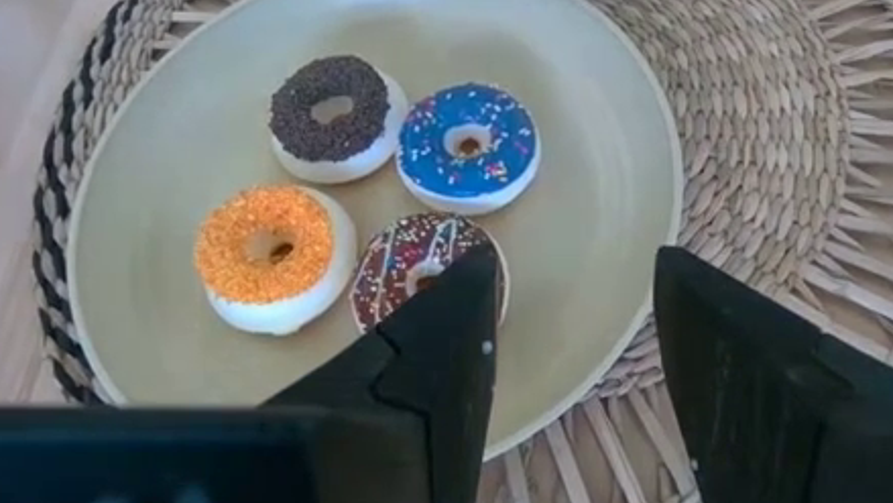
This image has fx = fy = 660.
Prompt: is the blue-iced donut at (470, 149) thinner than 70 millimetres across
Answer yes or no.
Response: Yes.

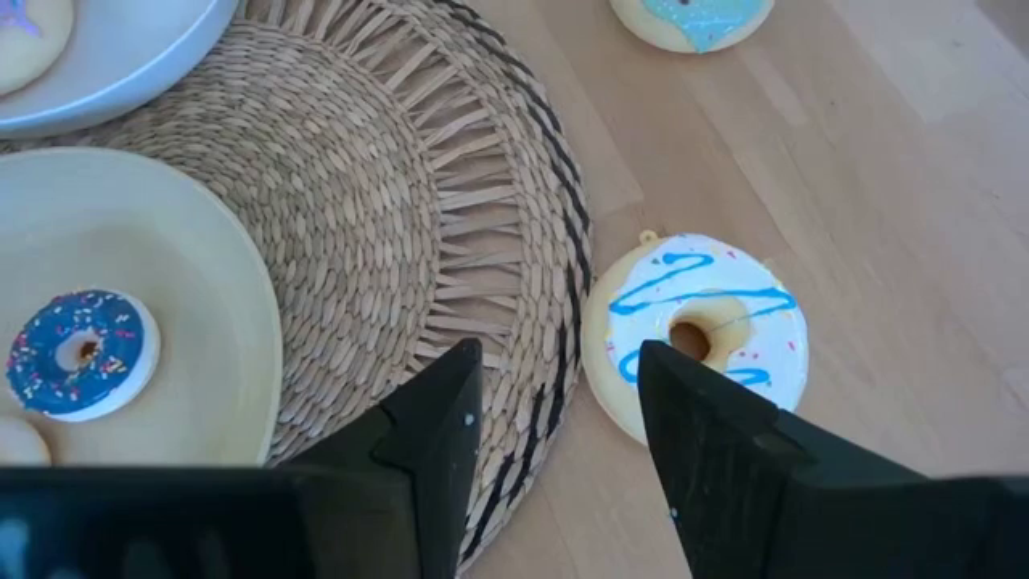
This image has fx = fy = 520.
Prompt: is the sprinkled donut at (87, 344) thinner than 30 millimetres across
Answer yes or no.
Response: No.

